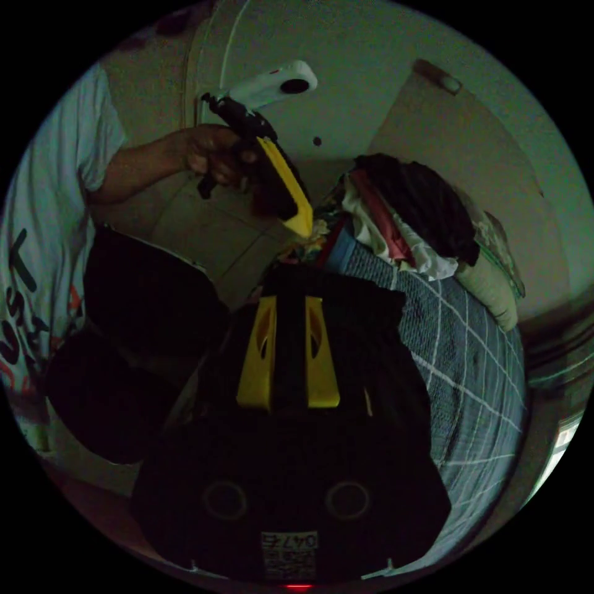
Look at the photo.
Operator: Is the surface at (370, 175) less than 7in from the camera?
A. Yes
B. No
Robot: B. No
